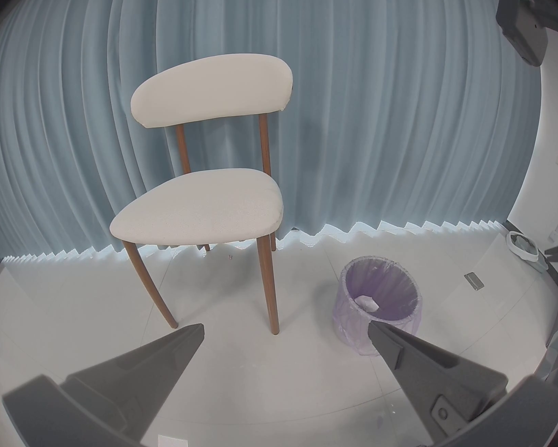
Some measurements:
Is the distance from the camera to point (236, 373) greater than the distance to point (143, 130)? Answer: Nope.
What's the range from the camera to point (362, 293), in cm? Tell me briefly. Answer: From the viewpoint of this photo, point (362, 293) is 56.3 cm away.
Find the depth of point (320, 309). Use cm. Tell me briefly. Answer: From the lens, point (320, 309) is about 64.6 cm away.
Tell me if point (266, 120) is beyond 71 cm from the camera. Answer: Nope.
Give me the range from the camera to point (357, 264). Use cm. Tell me briefly. Answer: In camera coordinates, point (357, 264) has a depth of 51.1 cm.
